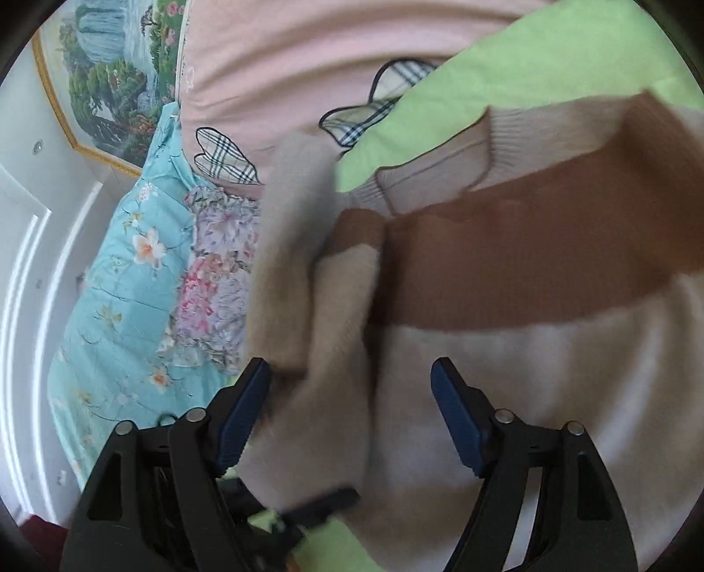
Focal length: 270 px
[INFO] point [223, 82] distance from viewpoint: 26.4 cm.
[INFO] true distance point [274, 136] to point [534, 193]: 37.7 cm.
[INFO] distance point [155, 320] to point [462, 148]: 68.2 cm.
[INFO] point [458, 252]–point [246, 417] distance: 13.9 cm.
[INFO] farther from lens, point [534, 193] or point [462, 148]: Point [462, 148].
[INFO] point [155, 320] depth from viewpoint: 52.6 cm.
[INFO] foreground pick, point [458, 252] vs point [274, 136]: Point [458, 252].
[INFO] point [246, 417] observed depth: 8.4 cm.
